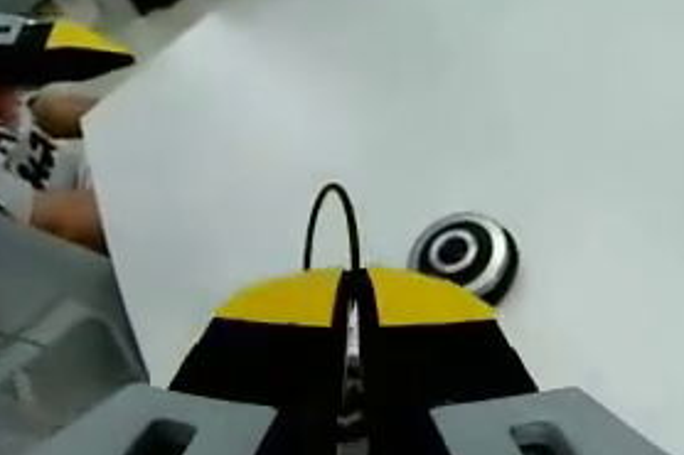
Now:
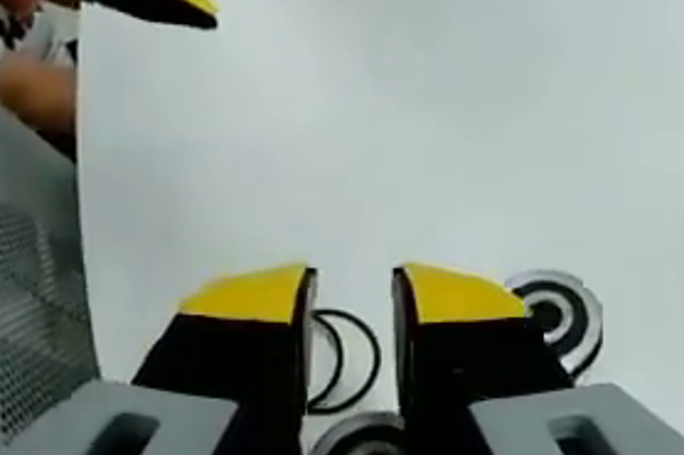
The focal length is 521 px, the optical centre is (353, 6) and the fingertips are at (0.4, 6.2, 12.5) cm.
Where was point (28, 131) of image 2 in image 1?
[65, 239]
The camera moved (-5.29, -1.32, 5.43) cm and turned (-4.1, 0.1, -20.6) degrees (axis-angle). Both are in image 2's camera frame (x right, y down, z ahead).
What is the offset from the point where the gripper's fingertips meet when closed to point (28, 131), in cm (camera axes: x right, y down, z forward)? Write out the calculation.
Same point in image 1: (65, 239)
Lens distortion: too large to triangulate
Depth by eye ≈ 25.9 cm
Right of the camera ≈ -19.2 cm
Down from the camera ≈ 7.4 cm
From the fingertips = (right, down, depth) − fingertips = (-19.2, 7.4, 25.9) − (0.4, 6.2, 12.5) = (-19.6, 1.2, 13.4) cm
Between the fingers? no
